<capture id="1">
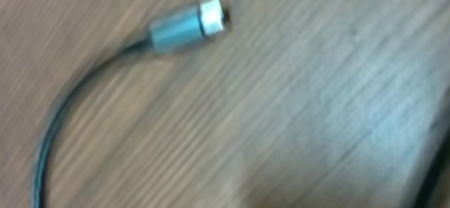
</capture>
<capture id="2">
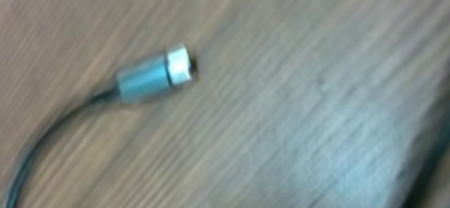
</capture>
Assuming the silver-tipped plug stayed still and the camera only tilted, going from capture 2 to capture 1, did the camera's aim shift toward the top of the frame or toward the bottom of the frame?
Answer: Toward the bottom of the frame
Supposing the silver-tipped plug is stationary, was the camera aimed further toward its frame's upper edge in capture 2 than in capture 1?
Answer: Yes
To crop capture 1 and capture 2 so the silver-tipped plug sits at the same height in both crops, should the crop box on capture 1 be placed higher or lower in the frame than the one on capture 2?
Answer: Higher
